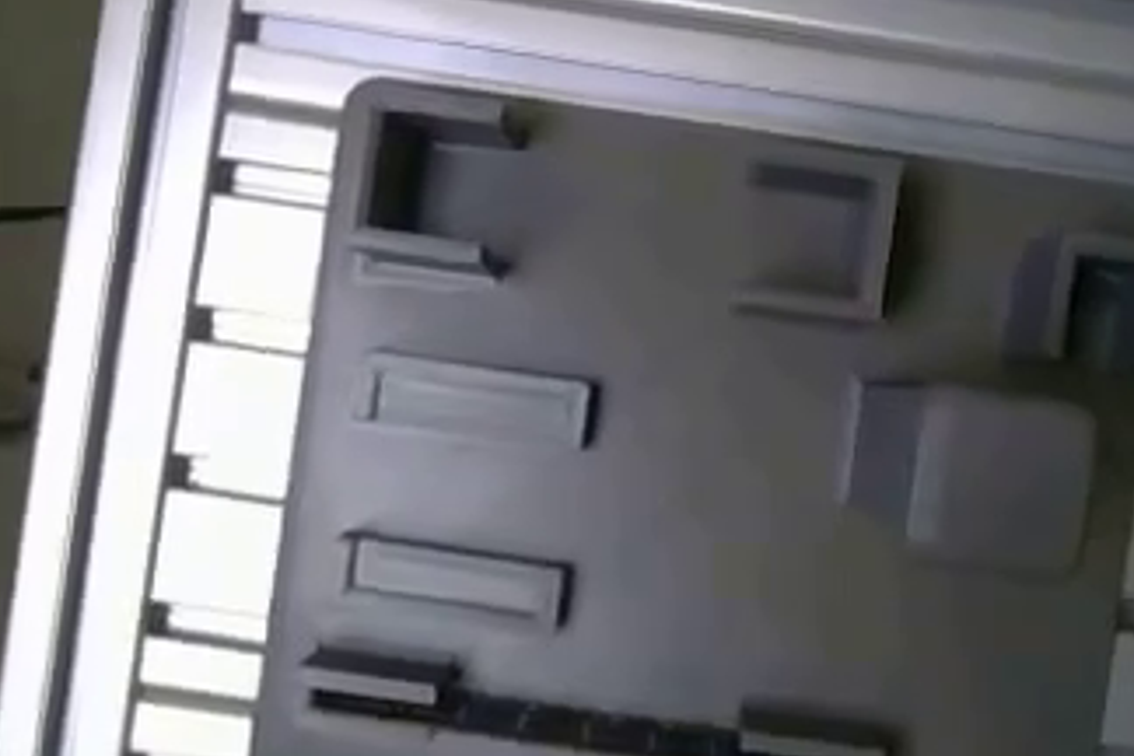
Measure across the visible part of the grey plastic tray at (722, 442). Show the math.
Real size: about 21.4 cm
Opposite edges: (295, 471), (1117, 586)
Apparent size = sqrt((1117 - 295)^2 + (586 - 471)^2) = 830 px
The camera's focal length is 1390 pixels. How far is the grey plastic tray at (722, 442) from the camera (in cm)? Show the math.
Distance from the camera = focal length * real size / apparent size = 1390 * 21.4 / 830 = 35.8 cm
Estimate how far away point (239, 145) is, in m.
0.366
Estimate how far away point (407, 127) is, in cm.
33.8
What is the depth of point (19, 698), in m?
0.363
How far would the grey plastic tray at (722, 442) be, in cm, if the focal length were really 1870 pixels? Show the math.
Distance from the camera = focal length * real size / apparent size = 1870 * 21.4 / 830 = 48.2 cm
